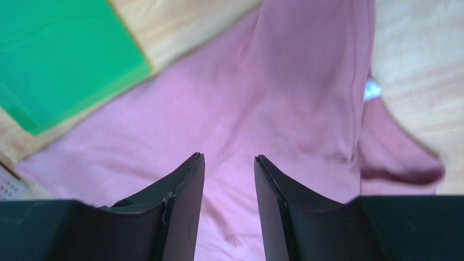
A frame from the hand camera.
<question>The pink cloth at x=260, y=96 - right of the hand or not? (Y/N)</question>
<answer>Y</answer>
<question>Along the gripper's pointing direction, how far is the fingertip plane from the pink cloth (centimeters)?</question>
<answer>6.7</answer>
